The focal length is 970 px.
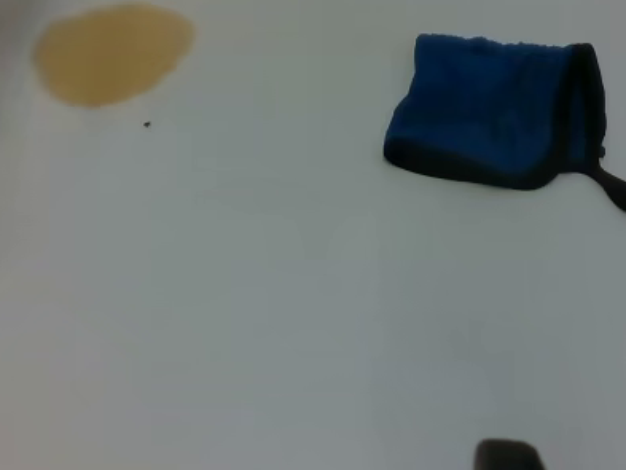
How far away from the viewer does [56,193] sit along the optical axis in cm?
57.1

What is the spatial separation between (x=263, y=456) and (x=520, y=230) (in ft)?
0.641

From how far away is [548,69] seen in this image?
60.3 centimetres

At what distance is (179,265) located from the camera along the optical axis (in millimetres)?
544

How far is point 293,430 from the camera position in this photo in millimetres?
489

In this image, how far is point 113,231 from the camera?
55.6 centimetres

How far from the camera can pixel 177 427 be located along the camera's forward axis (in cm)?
49.2

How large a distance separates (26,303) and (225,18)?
235mm

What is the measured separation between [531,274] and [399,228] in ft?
0.259

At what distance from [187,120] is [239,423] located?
0.202 meters

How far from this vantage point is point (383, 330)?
51.9 cm

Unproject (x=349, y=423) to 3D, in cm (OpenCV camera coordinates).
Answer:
(1.9, 9.6, 49.1)

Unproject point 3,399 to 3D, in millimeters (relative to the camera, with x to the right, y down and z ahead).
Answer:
(-157, 84, 503)

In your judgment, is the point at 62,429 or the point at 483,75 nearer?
the point at 62,429

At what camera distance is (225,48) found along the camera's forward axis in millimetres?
631

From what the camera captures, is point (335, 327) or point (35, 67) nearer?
point (335, 327)

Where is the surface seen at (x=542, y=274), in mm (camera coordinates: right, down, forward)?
(128, 22, 536)

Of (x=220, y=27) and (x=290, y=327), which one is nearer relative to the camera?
(x=290, y=327)

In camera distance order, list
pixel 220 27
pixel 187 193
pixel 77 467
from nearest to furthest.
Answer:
pixel 77 467 → pixel 187 193 → pixel 220 27

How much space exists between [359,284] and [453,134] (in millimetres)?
116

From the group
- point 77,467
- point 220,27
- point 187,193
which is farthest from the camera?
point 220,27

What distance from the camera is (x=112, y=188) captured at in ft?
1.879

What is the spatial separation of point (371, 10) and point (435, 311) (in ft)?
0.756
